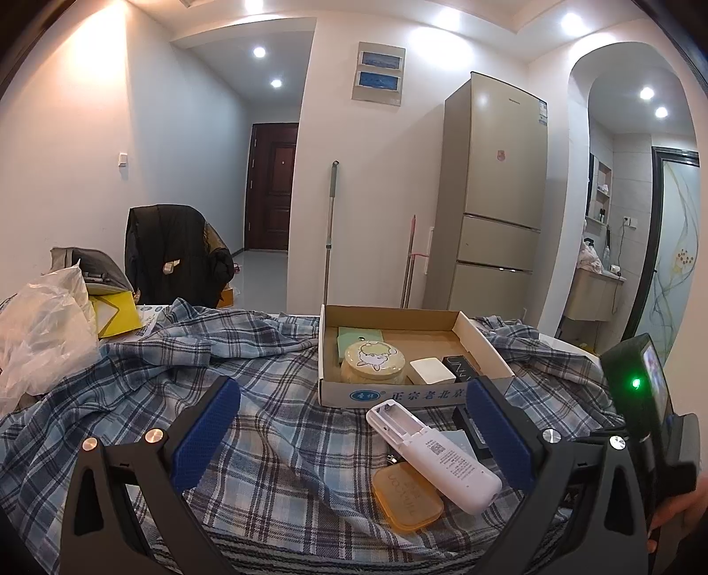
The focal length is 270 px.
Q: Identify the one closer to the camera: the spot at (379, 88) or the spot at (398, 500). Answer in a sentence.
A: That would be the spot at (398, 500).
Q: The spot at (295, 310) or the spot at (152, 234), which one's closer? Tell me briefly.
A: The spot at (152, 234), it seems.
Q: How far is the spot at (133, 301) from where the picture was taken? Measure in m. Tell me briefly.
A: 0.37 m or so.
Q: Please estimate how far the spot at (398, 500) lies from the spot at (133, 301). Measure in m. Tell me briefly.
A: 0.50 m
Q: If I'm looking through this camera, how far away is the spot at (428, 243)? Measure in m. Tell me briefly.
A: Roughly 1.75 m from the viewpoint.
